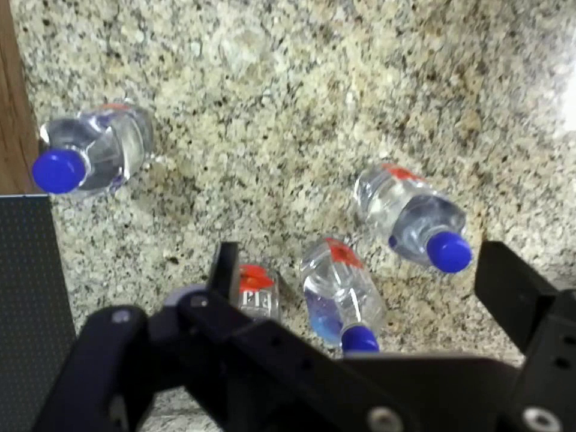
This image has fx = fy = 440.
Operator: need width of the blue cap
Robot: 3.1 centimeters
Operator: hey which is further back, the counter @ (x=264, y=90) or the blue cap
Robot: the counter
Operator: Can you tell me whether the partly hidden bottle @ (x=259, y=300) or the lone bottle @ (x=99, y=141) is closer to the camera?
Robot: the lone bottle
